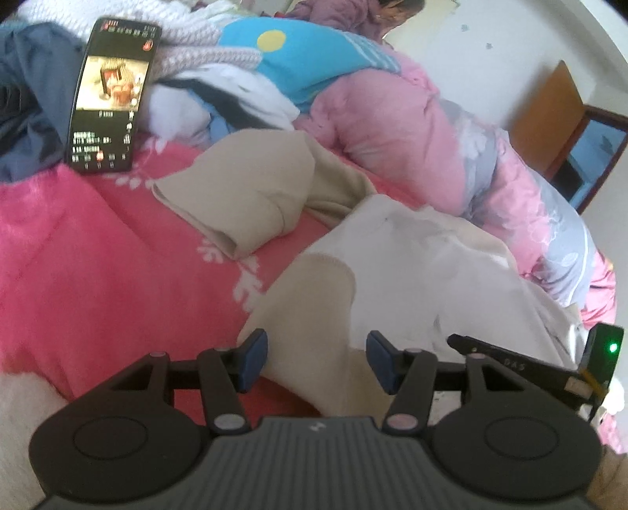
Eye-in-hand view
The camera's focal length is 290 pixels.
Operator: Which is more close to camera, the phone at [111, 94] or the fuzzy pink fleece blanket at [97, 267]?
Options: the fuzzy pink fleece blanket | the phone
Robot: the fuzzy pink fleece blanket
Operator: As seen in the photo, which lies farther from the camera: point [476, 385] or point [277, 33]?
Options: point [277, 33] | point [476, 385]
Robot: point [277, 33]
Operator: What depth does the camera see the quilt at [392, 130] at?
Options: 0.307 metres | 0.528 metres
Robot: 0.528 metres
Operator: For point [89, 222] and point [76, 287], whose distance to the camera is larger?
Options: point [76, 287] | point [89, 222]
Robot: point [89, 222]
